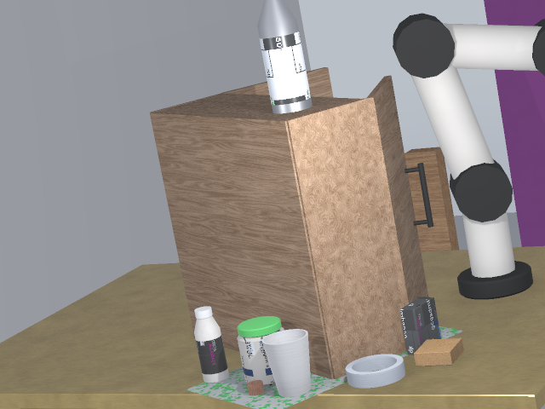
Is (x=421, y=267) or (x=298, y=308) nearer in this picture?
(x=298, y=308)

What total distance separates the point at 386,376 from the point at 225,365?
0.329 metres

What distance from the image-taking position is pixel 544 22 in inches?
116.94

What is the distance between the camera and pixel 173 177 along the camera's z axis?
9.802 ft

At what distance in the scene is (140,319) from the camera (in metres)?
3.296

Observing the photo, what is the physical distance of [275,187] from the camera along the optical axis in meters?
2.683

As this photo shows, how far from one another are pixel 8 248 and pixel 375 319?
322.7 cm

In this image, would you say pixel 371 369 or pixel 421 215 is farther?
pixel 421 215

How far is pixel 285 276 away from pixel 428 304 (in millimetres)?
251

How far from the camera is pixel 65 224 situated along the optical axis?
6.047 meters

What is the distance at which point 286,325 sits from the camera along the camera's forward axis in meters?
2.774

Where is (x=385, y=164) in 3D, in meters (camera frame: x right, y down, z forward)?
(0.191, -0.067, 2.708)

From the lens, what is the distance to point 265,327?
2698 millimetres

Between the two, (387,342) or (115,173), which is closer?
(387,342)

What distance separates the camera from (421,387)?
2.573m

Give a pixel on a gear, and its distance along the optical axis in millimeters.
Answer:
(255, 388), 2680 millimeters

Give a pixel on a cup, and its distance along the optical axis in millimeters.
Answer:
(289, 360), 2622 millimeters

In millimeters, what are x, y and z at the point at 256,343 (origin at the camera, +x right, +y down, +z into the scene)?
(-27, 235, 2698)

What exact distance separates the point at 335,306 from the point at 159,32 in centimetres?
412.7
